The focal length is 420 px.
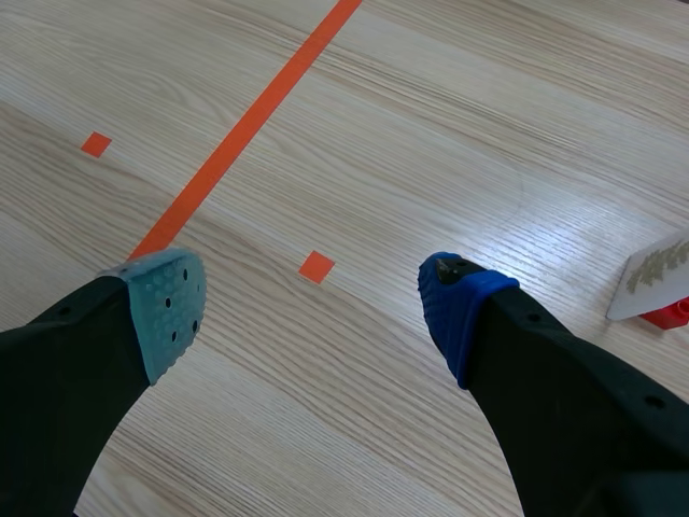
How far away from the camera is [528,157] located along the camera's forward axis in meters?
0.343

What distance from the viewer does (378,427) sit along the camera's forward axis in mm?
273

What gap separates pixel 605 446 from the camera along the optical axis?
67 millimetres

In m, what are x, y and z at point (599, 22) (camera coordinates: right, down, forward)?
(0.236, -0.223, 0.395)

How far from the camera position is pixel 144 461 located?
26.7 cm

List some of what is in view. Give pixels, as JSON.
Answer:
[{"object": "red brick", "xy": [669, 315]}]

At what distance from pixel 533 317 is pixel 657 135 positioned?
0.355m

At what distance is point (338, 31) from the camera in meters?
0.395

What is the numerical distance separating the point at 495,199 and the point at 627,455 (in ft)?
0.940

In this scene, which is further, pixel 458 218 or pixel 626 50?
pixel 626 50

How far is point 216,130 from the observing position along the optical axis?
0.357m

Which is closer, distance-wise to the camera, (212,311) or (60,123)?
(212,311)

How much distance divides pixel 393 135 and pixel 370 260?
0.113 metres

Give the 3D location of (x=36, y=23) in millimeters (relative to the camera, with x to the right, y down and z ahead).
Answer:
(-305, -226, 403)

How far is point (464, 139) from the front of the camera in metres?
0.351

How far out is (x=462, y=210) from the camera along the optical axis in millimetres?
328

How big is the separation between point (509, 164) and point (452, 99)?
0.254 ft
